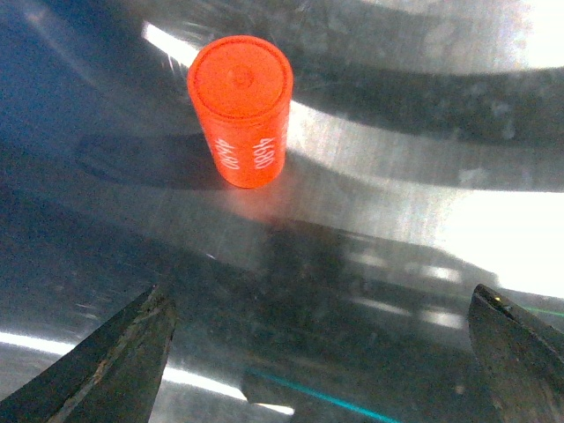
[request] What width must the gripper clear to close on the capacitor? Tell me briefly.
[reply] 4.8 cm wide.
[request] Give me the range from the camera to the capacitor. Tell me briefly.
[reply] 16.1 cm.
